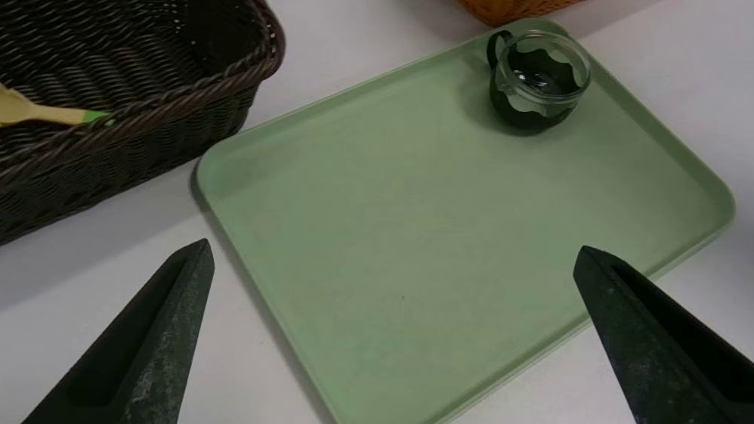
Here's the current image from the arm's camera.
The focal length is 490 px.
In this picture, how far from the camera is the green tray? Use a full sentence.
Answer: The green tray appears at a camera distance of 0.386 meters.
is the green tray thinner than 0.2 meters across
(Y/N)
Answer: N
